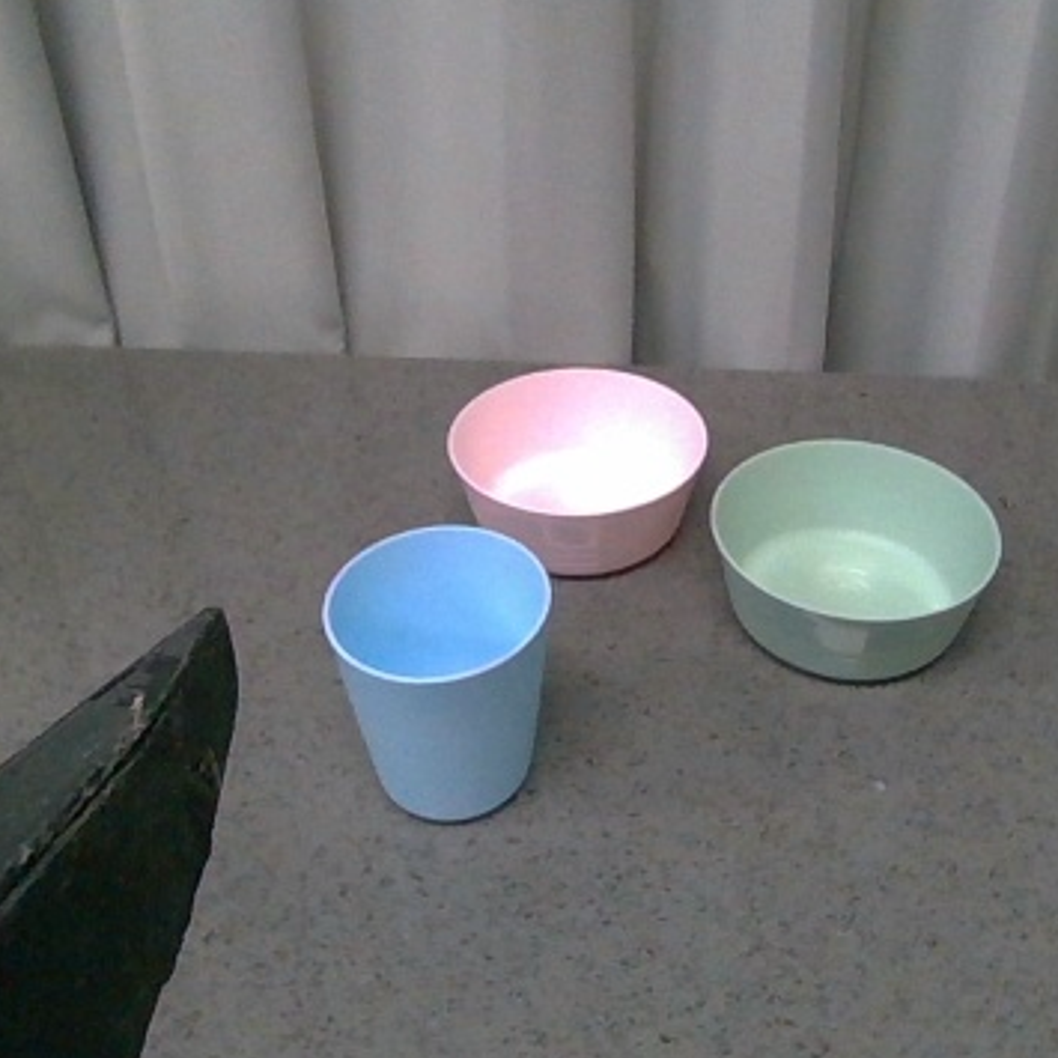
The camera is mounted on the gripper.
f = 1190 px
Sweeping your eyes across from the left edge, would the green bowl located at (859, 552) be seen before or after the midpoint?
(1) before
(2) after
2
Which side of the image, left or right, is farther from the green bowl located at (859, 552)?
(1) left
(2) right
1
